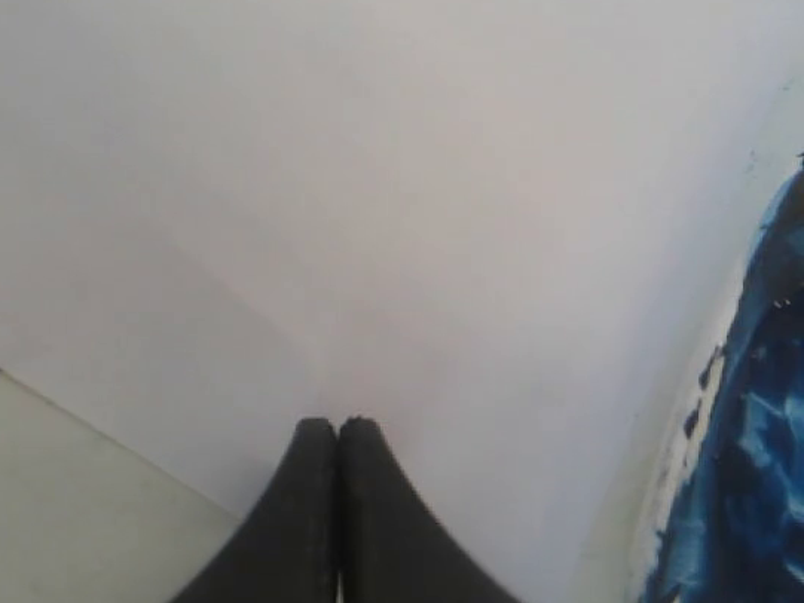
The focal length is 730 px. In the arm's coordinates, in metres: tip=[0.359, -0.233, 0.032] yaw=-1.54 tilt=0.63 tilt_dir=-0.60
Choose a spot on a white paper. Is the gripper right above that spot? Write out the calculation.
White paper: at (373, 178)
Spot straight below the gripper: (312, 466)
Gap right in the picture ≈ 0.013 m
Gap up in the picture ≈ 0.054 m
Picture right, in the arm's axes = (cos(yaw), sin(yaw)) = (cos(-1.54), sin(-1.54)) = (0.031, -1.000)
Picture up, in the arm's axes = (-sin(yaw), cos(yaw)) = (1.000, 0.031)
Move = gap right · picture right + gap up · picture up = 0.013 · (0.031, -1.000) + 0.054 · (1.000, 0.031) = (0.054, -0.011) m
Goal = tip + move = (0.359, -0.233) + (0.054, -0.011) = (0.413, -0.244) m
Length of the move = √(0.054² + (-0.011)²) = 0.055 m
Lined up (within 0.02 m)? 0.055 ≥ 0.02, so no
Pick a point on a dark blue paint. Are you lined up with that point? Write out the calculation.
Dark blue paint: at (745, 492)
Spot straight below the gripper: (312, 466)
Gap right in the picture ≈ 0.101 m
Gap up in the picture ≈ -0.009 m
Picture right, in the arm's axes = (cos(yaw), sin(yaw)) = (cos(-1.54), sin(-1.54)) = (0.031, -1.000)
Picture up, in the arm's axes = (-sin(yaw), cos(yaw)) = (1.000, 0.031)
Move = gap right · picture right + gap up · picture up = 0.101 · (0.031, -1.000) + (-0.009) · (1.000, 0.031) = (-0.006, -0.101) m
Goal = tip + move = (0.359, -0.233) + (-0.006, -0.101) = (0.353, -0.334) m
Length of the move = √((-0.006)² + (-0.101)²) = 0.101 m
Lined up (within 0.02 m)? 0.101 ≥ 0.02, so no
